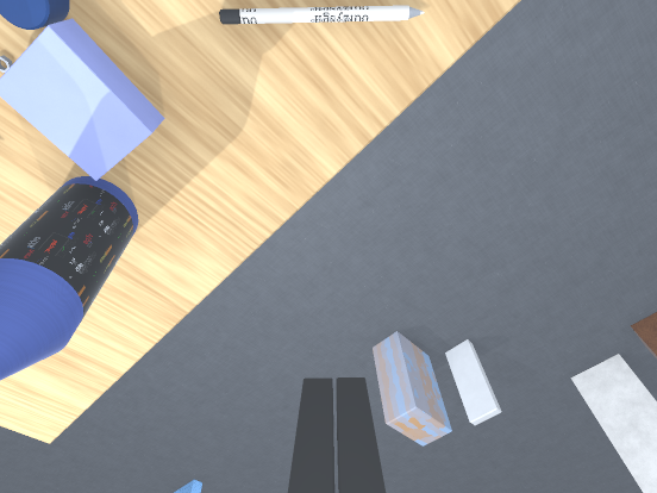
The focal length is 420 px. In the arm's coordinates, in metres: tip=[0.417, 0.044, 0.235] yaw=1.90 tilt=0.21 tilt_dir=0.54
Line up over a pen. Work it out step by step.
Pen: pixel (318, 14)
Where the gripper would land: (314, 116)
Error right in the image ~ 0.005 m
Error up in the image ~ 0.069 m
Image right, in the arm's axes = (cos(yaw), sin(yaw)) = (cos(1.90), sin(1.90)) = (-0.323, 0.946)
Image up, in the arm's axes = (-sin(yaw), cos(yaw)) = (-0.946, -0.323)
Move = error right * image right + error up * image up = 0.005 * (-0.323, 0.946) + 0.069 * (-0.946, -0.323) = (-0.067, -0.018) m
New position = tip + move = (0.417, 0.044) + (-0.067, -0.018) = (0.350, 0.026) m
Distance to move = sqrt((-0.067)**2 + (-0.018)**2) = 0.069 m
Lined up to begin with (within 0.02 m)? 0.069 >= 0.02, so no
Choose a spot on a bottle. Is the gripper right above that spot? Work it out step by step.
Bottle: pixel (33, 289)
Where the gripper would land: (314, 116)
Error right in the image ~ -0.175 m
Error up in the image ~ -0.054 m
Image right, in the arm's axes = (cos(yaw), sin(yaw)) = (cos(1.90), sin(1.90)) = (-0.323, 0.946)
Image up, in the arm's axes = (-sin(yaw), cos(yaw)) = (-0.946, -0.323)
Move = error right * image right + error up * image up = -0.175 * (-0.323, 0.946) + (-0.054) * (-0.946, -0.323) = (0.108, -0.148) m
New position = tip + move = (0.417, 0.044) + (0.108, -0.148) = (0.525, -0.104) m
Distance to move = sqrt(0.108**2 + (-0.148)**2) = 0.183 m
Lined up (within 0.02 m)? 0.183 >= 0.02, so no
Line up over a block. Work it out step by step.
Block: pixel (79, 98)
Where the gripper would land: (314, 116)
Error right in the image ~ -0.162 m
Error up in the image ~ 0.028 m
Image right, in the arm's axes = (cos(yaw), sin(yaw)) = (cos(1.90), sin(1.90)) = (-0.323, 0.946)
Image up, in the arm's axes = (-sin(yaw), cos(yaw)) = (-0.946, -0.323)
Move = error right * image right + error up * image up = -0.162 * (-0.323, 0.946) + 0.028 * (-0.946, -0.323) = (0.026, -0.162) m
New position = tip + move = (0.417, 0.044) + (0.026, -0.162) = (0.443, -0.118) m
Distance to move = sqrt(0.026**2 + (-0.162)**2) = 0.164 m
Lined up to begin with (within 0.02 m)? 0.164 >= 0.02, so no
